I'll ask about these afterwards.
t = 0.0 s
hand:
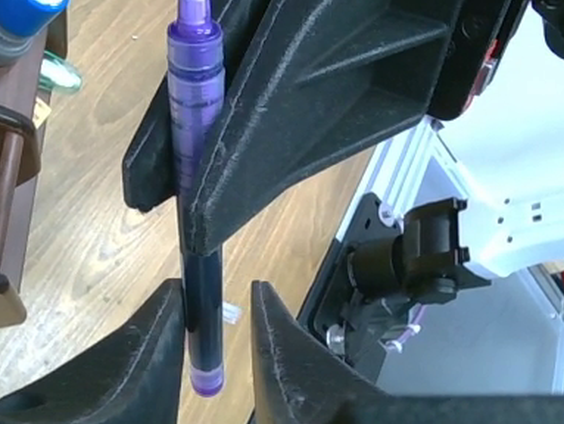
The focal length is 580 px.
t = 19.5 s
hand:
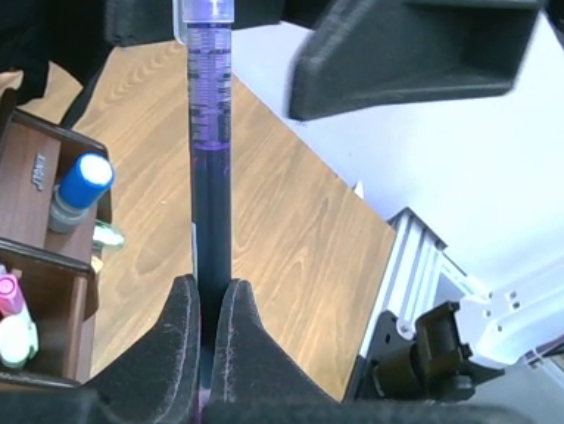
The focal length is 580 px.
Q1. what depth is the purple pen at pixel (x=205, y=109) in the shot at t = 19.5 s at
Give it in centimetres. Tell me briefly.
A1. 12.6 cm or so.

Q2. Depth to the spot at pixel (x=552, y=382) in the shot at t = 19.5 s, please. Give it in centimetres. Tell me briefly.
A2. About 93.4 cm.

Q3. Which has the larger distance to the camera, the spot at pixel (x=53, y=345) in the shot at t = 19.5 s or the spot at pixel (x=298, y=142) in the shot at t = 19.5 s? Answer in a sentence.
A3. It would be the spot at pixel (x=298, y=142) in the shot at t = 19.5 s.

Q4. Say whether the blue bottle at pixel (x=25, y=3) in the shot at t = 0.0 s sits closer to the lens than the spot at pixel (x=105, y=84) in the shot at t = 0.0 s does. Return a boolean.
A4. True

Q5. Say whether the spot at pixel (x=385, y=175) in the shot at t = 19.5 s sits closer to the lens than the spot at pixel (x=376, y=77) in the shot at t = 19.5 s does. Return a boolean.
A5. False

